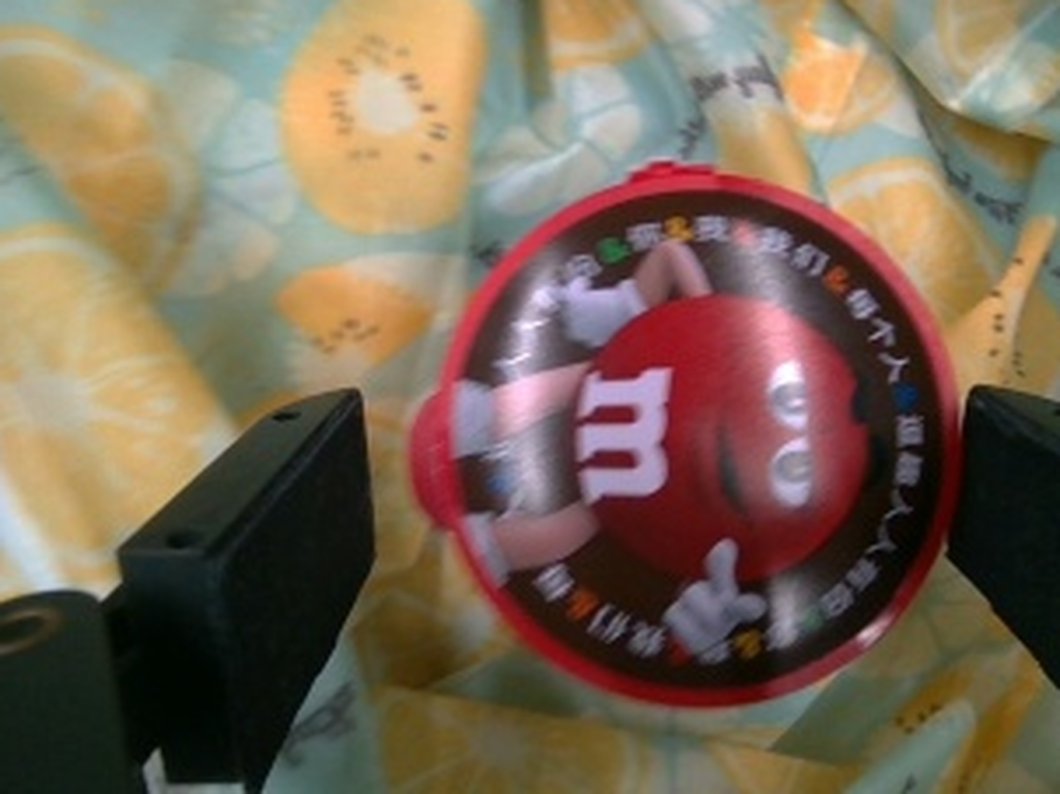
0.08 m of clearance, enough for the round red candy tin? yep
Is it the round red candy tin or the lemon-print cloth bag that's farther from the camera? the lemon-print cloth bag
